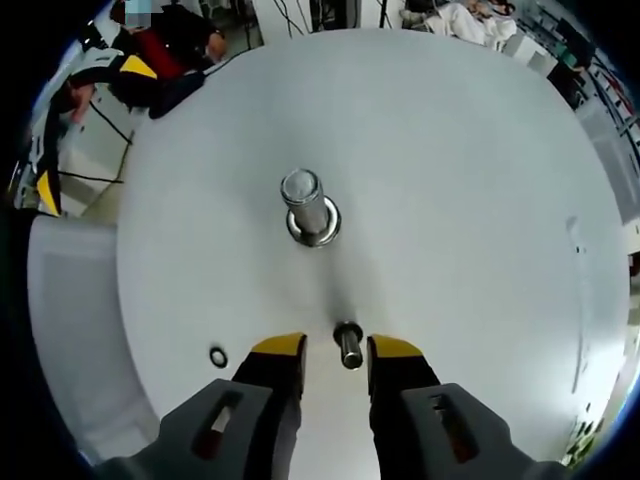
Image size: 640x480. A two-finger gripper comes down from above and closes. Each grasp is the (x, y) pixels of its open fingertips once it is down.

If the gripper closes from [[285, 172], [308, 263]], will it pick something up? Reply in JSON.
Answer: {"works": true}

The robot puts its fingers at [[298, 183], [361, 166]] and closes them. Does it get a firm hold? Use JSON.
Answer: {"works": false, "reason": "slips"}

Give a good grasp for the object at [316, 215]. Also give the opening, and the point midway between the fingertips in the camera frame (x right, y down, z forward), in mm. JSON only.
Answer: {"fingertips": [[278, 226], [342, 199]], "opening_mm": 40, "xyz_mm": [-10, -18, 121]}

